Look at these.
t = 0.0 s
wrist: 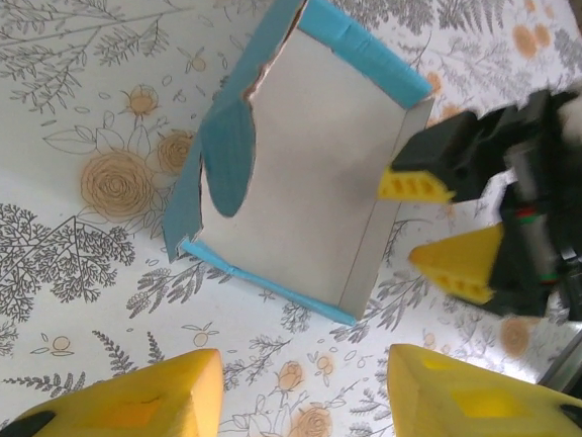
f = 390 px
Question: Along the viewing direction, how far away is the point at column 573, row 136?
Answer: Roughly 8 inches.

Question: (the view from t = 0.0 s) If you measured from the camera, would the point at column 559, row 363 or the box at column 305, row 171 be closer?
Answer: The box at column 305, row 171.

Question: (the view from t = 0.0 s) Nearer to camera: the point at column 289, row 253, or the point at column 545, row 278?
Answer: Should be the point at column 545, row 278.

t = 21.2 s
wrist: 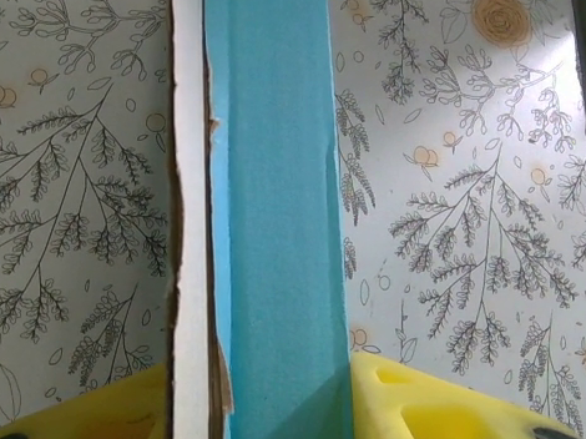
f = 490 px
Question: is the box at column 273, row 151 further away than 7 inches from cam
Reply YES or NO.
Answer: NO

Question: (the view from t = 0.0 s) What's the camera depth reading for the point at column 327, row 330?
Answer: The depth is 11 inches.

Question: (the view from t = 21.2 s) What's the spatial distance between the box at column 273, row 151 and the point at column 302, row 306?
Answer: Looks like 1 inch.

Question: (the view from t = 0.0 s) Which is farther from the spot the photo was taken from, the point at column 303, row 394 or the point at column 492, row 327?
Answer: The point at column 492, row 327 is further away.

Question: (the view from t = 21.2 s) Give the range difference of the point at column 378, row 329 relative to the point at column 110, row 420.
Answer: Around 6 inches deeper.

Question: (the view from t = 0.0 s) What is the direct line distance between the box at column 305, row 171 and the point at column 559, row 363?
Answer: Straight line: 13 inches.

